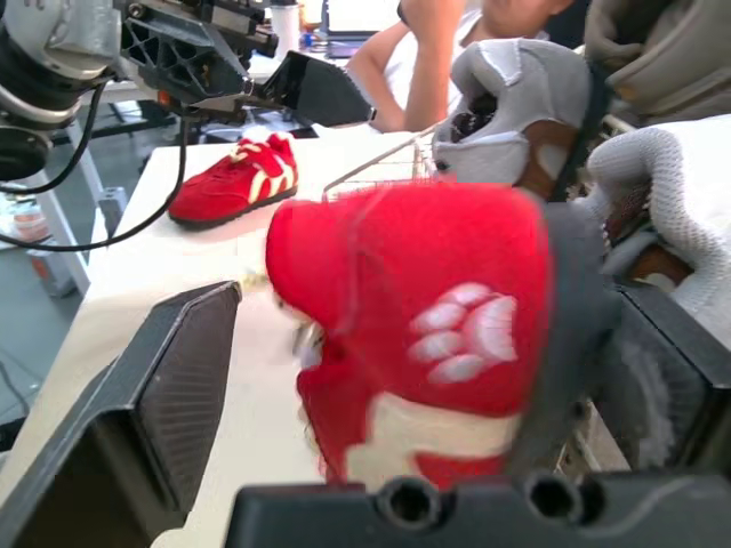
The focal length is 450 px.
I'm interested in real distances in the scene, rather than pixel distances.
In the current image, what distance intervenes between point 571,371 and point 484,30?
969 millimetres

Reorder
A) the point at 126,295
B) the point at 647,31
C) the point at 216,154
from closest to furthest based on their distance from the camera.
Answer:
1. the point at 647,31
2. the point at 126,295
3. the point at 216,154

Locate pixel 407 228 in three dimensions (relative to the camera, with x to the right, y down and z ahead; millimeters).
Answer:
(8, -8, 83)

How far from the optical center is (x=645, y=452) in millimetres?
71

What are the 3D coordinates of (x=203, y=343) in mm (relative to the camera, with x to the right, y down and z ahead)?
(-31, 14, 84)

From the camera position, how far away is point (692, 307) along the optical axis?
84mm

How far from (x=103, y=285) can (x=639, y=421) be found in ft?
1.403

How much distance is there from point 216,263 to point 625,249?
38.0cm

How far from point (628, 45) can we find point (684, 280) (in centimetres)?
14.0

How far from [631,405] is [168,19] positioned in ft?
0.640

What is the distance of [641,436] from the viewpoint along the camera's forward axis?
2.83 inches

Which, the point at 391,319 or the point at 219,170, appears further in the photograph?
the point at 219,170

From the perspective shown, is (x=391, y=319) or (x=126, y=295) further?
(x=126, y=295)

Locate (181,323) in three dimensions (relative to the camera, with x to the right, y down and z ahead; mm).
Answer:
(-32, 9, 77)

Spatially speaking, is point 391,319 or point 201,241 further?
point 201,241

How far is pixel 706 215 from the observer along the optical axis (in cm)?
8.2

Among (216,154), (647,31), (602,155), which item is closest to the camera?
(602,155)

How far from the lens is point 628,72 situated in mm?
171

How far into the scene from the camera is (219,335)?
0.095 m

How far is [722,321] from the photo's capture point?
8.0 cm

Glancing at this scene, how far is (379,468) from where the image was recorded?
87 mm

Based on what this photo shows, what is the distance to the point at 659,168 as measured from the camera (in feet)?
0.298

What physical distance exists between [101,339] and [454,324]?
35.3 cm
